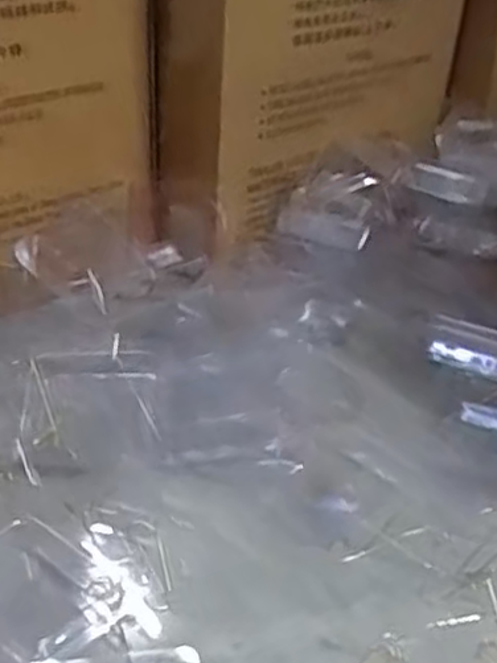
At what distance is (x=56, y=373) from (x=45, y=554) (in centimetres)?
11.6

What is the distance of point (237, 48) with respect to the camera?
0.604 metres

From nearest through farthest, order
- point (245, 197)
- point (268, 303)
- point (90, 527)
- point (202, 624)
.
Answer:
1. point (202, 624)
2. point (90, 527)
3. point (268, 303)
4. point (245, 197)

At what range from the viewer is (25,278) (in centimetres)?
63.5

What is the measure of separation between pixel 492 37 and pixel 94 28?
1.150 feet

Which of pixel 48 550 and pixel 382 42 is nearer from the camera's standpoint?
pixel 48 550

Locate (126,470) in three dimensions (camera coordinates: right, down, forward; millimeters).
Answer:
(-69, 79, 491)

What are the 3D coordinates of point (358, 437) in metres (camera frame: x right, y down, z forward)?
(0.066, 0.064, 0.524)

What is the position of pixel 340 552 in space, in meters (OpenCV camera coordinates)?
(0.048, 0.117, 0.458)

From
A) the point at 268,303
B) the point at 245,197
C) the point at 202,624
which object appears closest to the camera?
the point at 202,624

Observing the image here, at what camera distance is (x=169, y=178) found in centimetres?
65.2

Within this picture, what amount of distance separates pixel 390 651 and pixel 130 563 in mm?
135

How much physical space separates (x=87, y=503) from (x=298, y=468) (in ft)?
0.399

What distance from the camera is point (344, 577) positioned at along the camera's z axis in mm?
445

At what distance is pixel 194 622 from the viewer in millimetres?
412

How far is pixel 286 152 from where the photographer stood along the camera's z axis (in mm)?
684

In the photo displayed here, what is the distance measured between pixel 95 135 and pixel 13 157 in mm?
69

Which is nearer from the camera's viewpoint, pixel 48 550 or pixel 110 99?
pixel 48 550

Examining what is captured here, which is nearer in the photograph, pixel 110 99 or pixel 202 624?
pixel 202 624

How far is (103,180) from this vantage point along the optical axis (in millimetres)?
650

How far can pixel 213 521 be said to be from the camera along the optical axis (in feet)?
1.550

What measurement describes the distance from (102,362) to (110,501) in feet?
0.300

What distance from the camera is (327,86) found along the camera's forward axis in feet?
2.242
